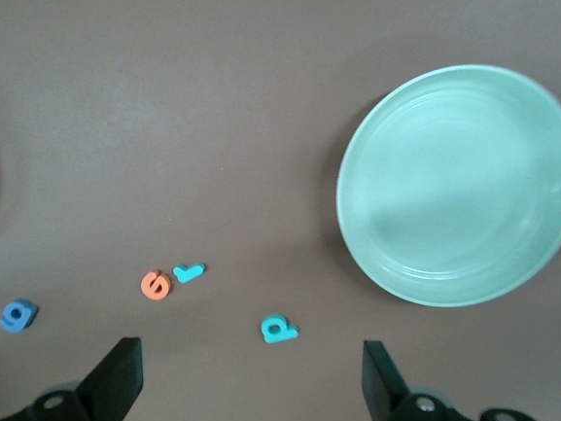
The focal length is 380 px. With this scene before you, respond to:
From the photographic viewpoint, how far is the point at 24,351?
369mm

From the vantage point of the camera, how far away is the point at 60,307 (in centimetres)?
35.8

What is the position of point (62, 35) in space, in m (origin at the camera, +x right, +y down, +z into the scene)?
(-0.178, -0.143, 0.304)

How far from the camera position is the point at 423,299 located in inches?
12.80

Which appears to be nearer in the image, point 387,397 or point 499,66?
point 387,397

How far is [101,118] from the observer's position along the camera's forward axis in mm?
318

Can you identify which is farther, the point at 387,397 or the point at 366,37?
the point at 366,37

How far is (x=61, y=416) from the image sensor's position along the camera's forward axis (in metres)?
0.099

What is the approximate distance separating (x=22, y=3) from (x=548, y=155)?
1.457 ft

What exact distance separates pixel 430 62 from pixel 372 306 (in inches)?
8.65

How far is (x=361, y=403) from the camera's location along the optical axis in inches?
14.91

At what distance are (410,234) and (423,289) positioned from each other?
0.161ft

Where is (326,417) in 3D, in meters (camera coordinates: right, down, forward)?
(0.047, 0.213, 0.383)

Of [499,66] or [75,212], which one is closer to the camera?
[499,66]

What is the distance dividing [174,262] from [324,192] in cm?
15.1

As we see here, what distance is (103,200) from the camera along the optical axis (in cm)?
33.4

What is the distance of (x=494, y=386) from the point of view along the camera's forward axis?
37.2cm

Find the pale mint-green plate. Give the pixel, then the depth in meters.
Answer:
[458,186], 0.323 meters
